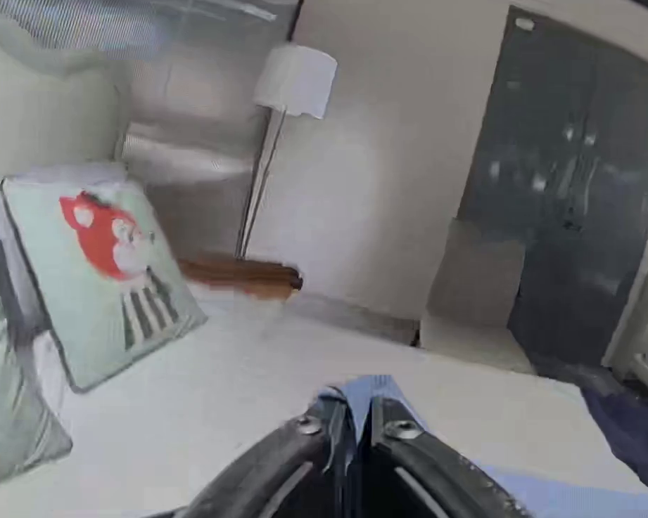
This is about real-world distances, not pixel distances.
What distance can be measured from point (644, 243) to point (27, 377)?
3.244m

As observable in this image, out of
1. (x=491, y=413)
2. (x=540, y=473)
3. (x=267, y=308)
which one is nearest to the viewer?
(x=540, y=473)

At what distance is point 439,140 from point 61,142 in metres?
2.116

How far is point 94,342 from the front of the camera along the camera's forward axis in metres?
0.648

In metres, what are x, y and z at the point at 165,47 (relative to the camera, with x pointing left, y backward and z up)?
(0.635, -1.348, 0.808)

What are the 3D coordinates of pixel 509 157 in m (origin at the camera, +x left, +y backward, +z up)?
(-1.189, -2.336, 0.658)

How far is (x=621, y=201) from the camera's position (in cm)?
222.3

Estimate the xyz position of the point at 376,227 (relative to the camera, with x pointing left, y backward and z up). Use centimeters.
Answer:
(-34.0, -256.9, 20.5)

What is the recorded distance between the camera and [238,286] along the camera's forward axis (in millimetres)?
1537

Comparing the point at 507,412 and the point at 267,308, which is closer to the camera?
the point at 507,412

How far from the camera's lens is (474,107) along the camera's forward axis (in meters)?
2.314

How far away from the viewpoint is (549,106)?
221.1cm

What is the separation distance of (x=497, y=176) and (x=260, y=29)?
172.7cm

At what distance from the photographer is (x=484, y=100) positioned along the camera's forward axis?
2292mm

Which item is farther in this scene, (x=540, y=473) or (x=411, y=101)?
(x=411, y=101)

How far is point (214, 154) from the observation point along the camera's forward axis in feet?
6.658

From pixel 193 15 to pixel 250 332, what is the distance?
1327 mm

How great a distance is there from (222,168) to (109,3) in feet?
3.992

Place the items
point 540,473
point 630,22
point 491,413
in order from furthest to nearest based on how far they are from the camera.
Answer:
point 630,22 > point 491,413 > point 540,473

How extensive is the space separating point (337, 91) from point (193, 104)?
3.564 feet

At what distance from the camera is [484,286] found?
5.316 feet

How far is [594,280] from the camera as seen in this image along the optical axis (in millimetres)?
2383

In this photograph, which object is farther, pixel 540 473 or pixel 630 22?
pixel 630 22
